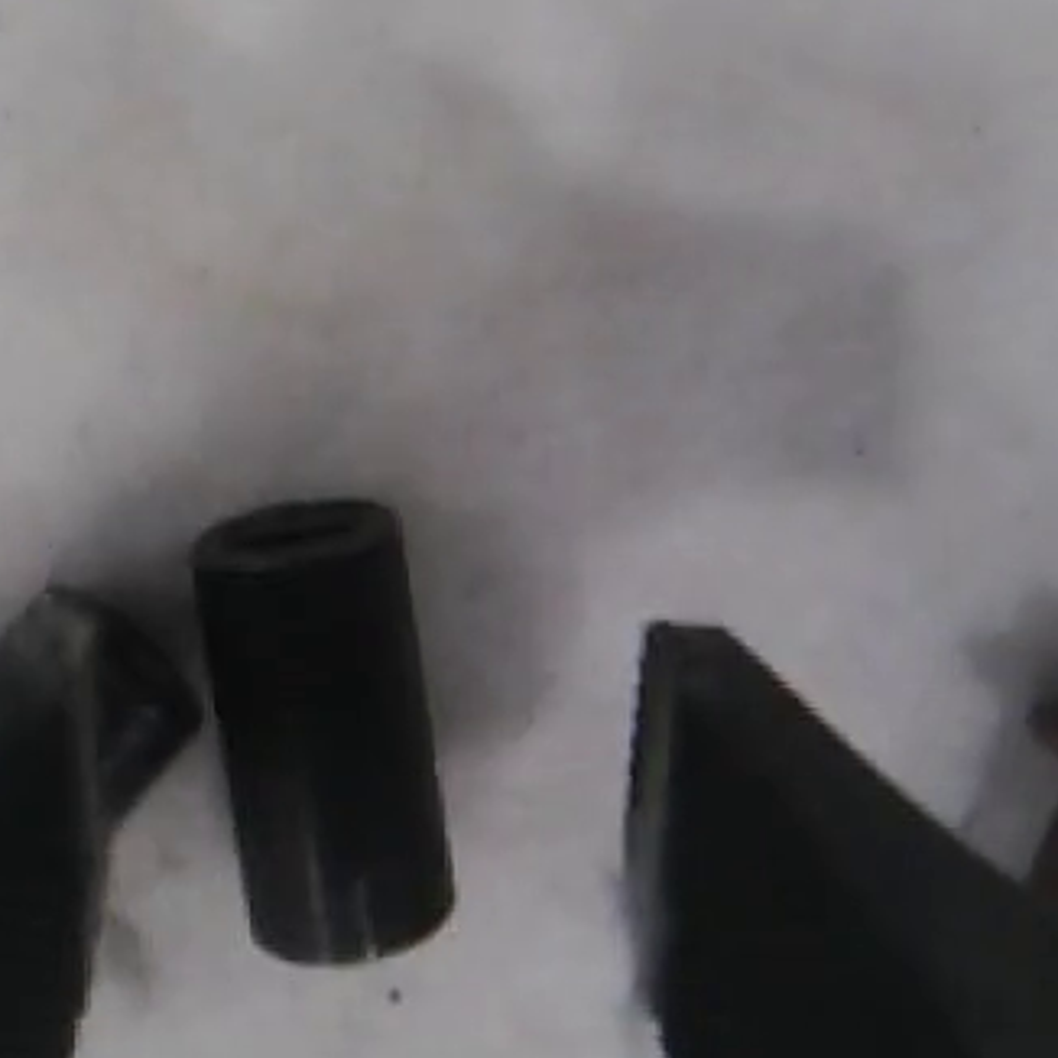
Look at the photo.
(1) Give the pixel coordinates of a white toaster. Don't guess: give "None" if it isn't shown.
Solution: None
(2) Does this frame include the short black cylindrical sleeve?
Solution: yes
